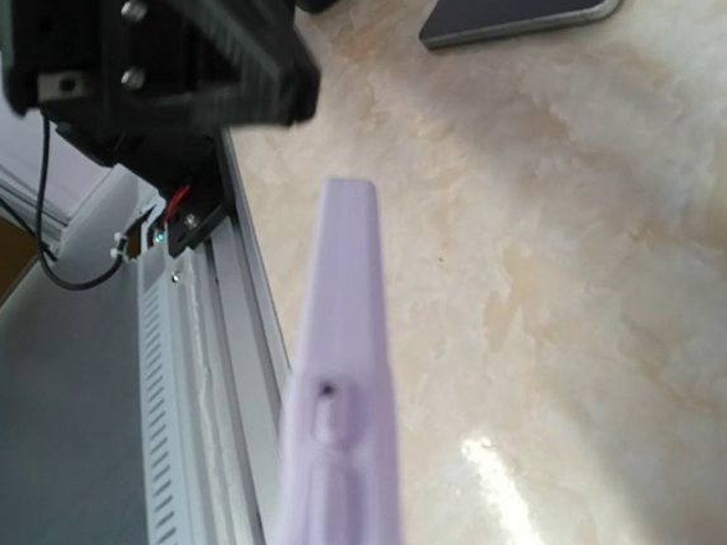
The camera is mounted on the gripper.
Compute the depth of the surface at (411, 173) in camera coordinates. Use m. 0.362 m
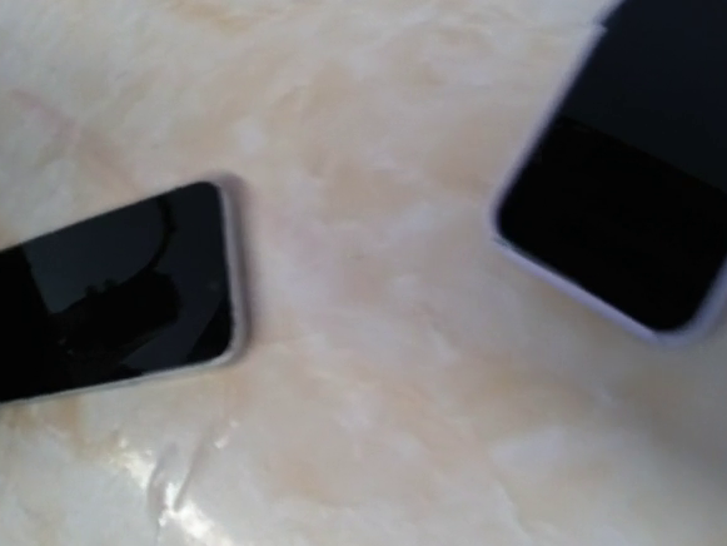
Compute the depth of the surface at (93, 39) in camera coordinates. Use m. 0.288 m
